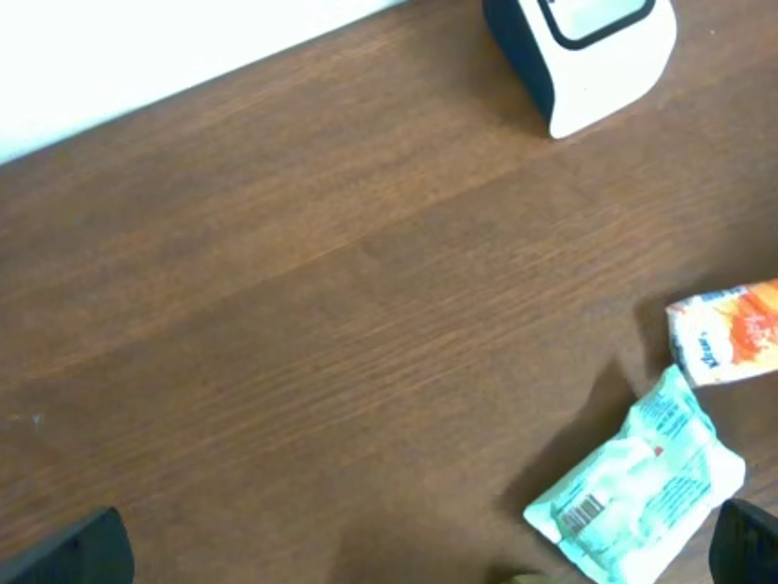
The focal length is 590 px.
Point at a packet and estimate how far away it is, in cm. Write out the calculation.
Position in the image: (628, 506)
Endpoints: (576, 564), (714, 426)
Size in the image = √((714 - 576)² + (564 - 426)²) = 195 px
Physical size ≈ 11.2 cm
Distance = focal length · physical size / size in the image = 590 · 11.2 / 195 = 33.9 cm
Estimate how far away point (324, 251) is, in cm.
39.2
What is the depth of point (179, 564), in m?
0.355
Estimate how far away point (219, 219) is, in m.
0.394
